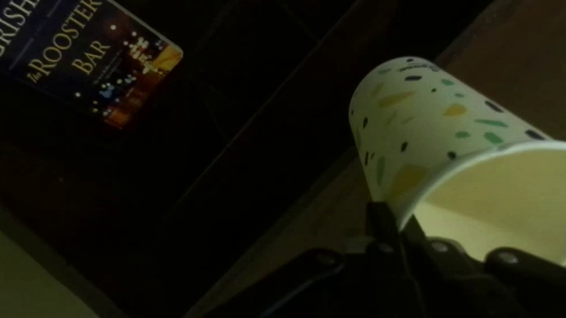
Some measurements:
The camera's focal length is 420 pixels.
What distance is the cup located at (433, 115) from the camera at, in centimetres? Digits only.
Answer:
16.7
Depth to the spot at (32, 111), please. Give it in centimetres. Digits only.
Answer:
39.6
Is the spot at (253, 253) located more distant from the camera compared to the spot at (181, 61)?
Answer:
No
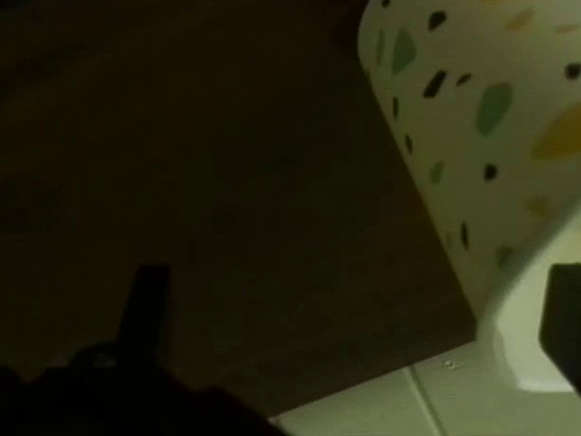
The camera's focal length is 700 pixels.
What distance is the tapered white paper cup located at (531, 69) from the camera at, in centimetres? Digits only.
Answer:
15.1
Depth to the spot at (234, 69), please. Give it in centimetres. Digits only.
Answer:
21.4
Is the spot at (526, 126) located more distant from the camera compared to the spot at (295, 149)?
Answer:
No
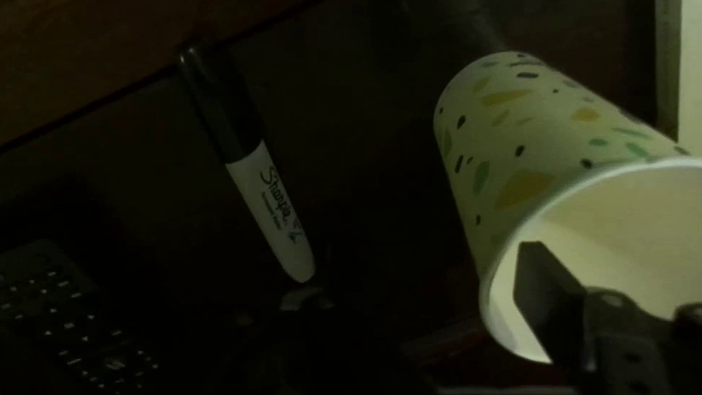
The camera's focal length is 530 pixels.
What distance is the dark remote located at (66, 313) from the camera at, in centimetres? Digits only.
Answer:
25.6
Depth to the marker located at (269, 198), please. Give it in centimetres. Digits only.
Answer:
24.8
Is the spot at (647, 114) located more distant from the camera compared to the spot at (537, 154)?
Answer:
Yes
